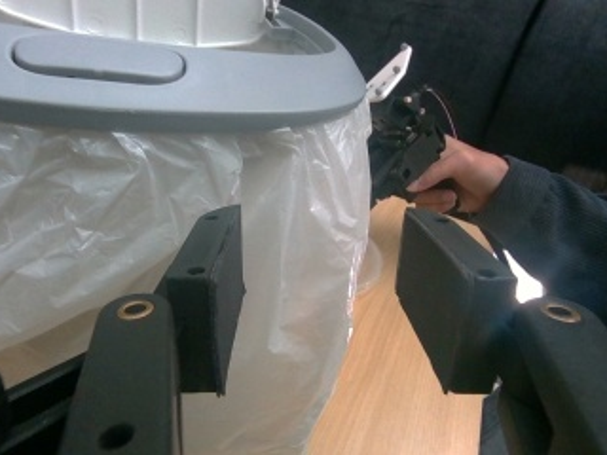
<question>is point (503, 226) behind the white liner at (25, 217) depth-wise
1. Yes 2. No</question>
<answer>1. Yes</answer>
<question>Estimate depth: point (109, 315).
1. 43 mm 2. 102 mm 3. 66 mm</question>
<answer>3. 66 mm</answer>
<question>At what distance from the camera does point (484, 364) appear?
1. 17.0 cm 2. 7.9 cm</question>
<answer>2. 7.9 cm</answer>
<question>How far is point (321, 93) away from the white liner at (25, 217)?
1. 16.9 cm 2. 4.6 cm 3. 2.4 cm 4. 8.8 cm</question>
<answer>4. 8.8 cm</answer>
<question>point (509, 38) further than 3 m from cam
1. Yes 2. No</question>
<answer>2. No</answer>
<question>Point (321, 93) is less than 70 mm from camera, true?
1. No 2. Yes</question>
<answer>1. No</answer>
